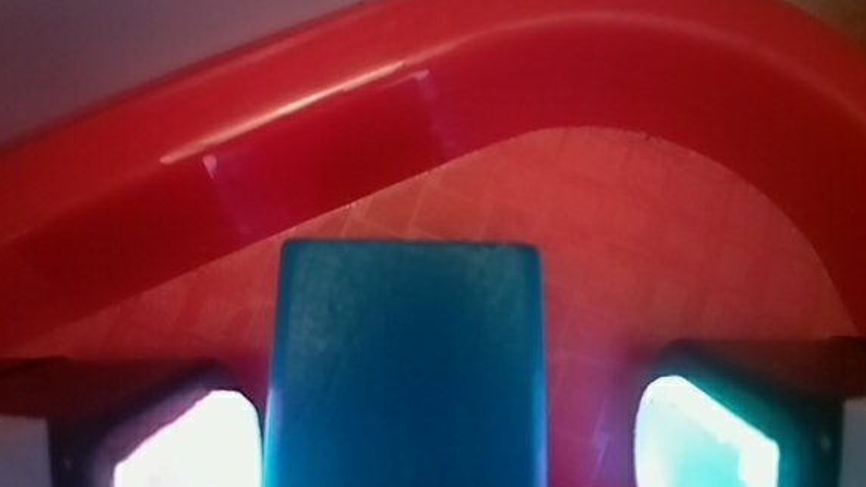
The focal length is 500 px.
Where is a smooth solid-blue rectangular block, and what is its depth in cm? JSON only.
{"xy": [405, 457], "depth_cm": 5.4}
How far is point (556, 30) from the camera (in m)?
0.062
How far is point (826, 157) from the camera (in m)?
0.063
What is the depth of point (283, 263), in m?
0.060
